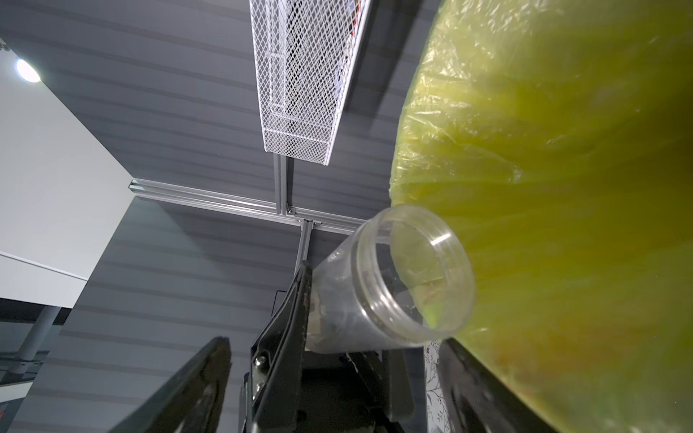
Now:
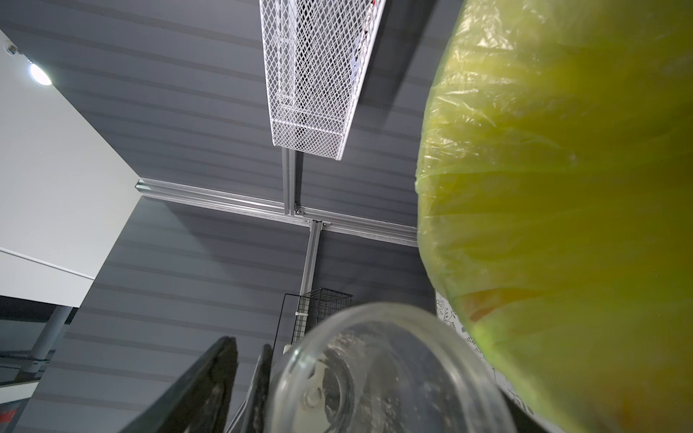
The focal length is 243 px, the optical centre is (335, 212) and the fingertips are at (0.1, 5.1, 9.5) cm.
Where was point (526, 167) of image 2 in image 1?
[479, 178]
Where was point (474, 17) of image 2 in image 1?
[436, 50]
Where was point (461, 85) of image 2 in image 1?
[427, 107]
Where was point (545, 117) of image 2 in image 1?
[495, 136]
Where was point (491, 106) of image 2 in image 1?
[452, 126]
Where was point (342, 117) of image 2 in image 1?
[329, 124]
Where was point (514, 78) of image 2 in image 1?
[469, 102]
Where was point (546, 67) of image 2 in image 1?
[495, 95]
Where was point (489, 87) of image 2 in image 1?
[449, 109]
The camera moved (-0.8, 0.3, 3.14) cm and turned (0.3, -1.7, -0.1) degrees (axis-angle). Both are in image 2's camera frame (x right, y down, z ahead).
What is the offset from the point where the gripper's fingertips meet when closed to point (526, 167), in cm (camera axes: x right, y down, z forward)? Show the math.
Same point in image 1: (479, 178)
Lens distortion: small
Corrected for the turn = (479, 178) rotated by (-0.3, 1.7, 0.1) degrees = (489, 179)
Disparity in x = 489 - 526 = -37 px
Pixels from centre = 489 - 335 = 154 px
Depth = (focal length * move right - pixels from centre * move ahead) / disparity = (243 * (-0.8) - 154 * 3.14) / (-37) = (-194.4 - 483.56) / (-37) = -677.96 / (-37) = 18.3 cm
Right of the camera ~ 14.4 cm
Down from the camera ~ -3.2 cm
Offset = (right, down, depth) - fingertips = (14.4, -3.2, 18.3) - (0.1, 5.1, 9.5) = (14.3, -8.3, 8.8) cm
If I closed now, would that point be between the fingertips? no
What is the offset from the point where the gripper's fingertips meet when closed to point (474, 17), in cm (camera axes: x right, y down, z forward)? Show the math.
Same point in image 1: (436, 50)
Lens distortion: small
Corrected for the turn = (436, 50) rotated by (-0.3, 1.7, 0.1) degrees = (444, 50)
Disparity in y = 50 - 17 = 33 px
Pixels from centre = 50 - 212 = -162 px
Depth = (focal length * move down - pixels from centre * move ahead) / disparity = (243 * 0.3 - (-162) * 3.14) / 33 = (72.9 - (-508.68)) / 33 = 581.58 / 33 = 17.6 cm
Right of the camera ~ 10.1 cm
Down from the camera ~ -13.2 cm
Offset = (right, down, depth) - fingertips = (10.1, -13.2, 17.6) - (0.1, 5.1, 9.5) = (10.0, -18.3, 8.1) cm
If I closed now, would that point be between the fingertips? no
